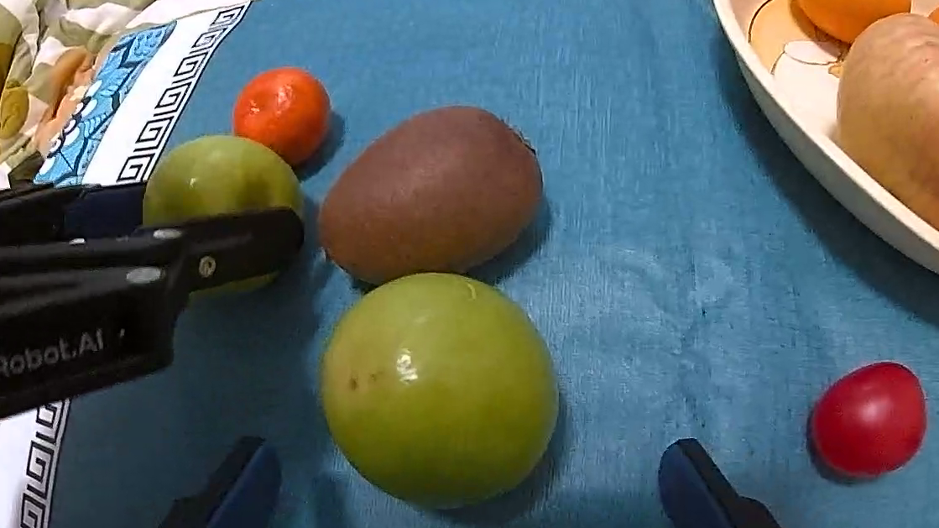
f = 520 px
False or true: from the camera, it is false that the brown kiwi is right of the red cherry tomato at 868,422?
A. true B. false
A
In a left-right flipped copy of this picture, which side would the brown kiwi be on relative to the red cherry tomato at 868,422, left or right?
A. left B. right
B
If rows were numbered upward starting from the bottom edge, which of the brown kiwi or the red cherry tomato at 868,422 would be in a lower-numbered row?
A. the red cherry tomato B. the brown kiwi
A
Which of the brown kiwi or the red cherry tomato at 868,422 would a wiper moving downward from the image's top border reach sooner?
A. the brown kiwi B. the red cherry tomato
A
